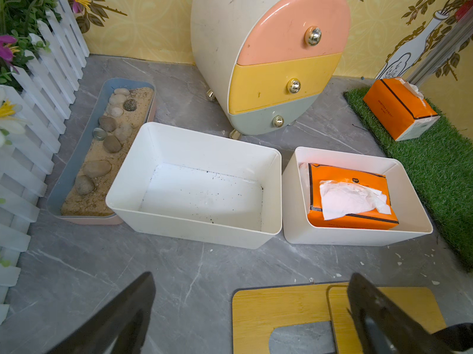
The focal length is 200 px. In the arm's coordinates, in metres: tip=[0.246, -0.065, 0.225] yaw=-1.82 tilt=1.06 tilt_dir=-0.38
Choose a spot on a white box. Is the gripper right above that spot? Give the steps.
White box: pixel (196, 186)
Where the gripper would land: (211, 300)
Gap right in the picture: about -0.043 m
Gap up in the picture: about 0.165 m
Picture right, in the arm's axes = (cos(yaw), sin(yaw)) = (cos(-1.82), sin(-1.82)) = (-0.247, -0.969)
Picture up, in the arm's axes = (-sin(yaw), cos(yaw)) = (0.969, -0.247)
Move = gap right * picture right + gap up * picture up = -0.043 * (-0.247, -0.969) + 0.165 * (0.969, -0.247) = (0.171, 0.001) m
Goal = tip + move = (0.246, -0.065) + (0.171, 0.001) = (0.417, -0.064) m
Distance to move = sqrt(0.171^2 + 0.001^2) = 0.171 m
Lined up (within 0.02 m)? 0.171 >= 0.02, so no
